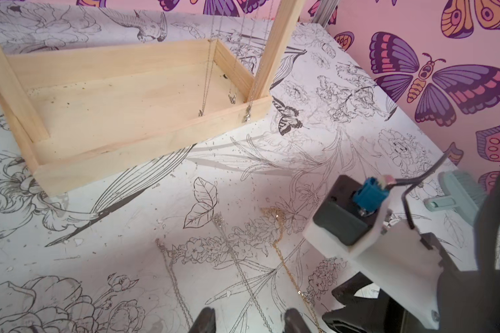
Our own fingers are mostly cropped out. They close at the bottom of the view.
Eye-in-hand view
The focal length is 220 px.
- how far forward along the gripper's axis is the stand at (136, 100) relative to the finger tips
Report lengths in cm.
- 26.8 centimeters
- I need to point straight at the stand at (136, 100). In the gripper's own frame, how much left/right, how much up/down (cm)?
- left 15.8 centimeters and up 5.8 centimeters
